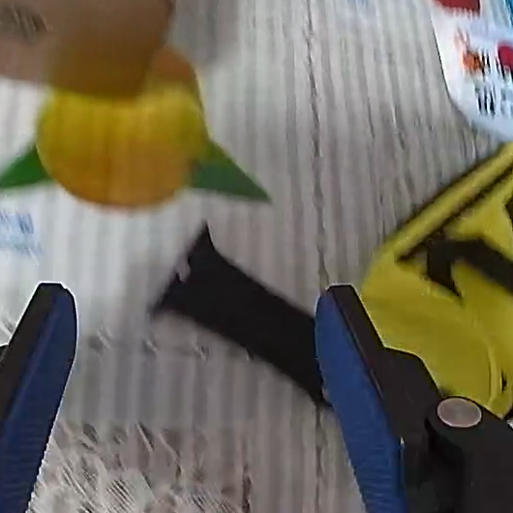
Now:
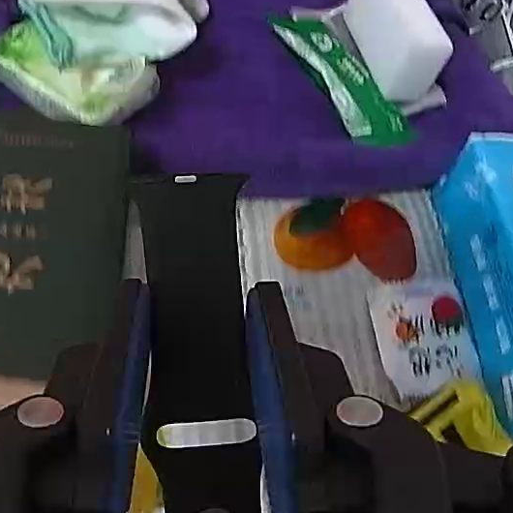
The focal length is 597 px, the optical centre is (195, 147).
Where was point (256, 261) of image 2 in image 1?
out of view
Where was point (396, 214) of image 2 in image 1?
out of view
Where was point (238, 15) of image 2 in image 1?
out of view
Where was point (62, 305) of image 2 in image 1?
out of view
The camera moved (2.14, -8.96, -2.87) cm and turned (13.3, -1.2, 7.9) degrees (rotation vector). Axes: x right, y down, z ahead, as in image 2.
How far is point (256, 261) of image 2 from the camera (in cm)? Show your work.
In image 1: out of view, so can't triangulate
Depth ~ 29.1 cm
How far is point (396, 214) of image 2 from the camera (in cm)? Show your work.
In image 1: out of view, so can't triangulate
Depth ~ 32.6 cm
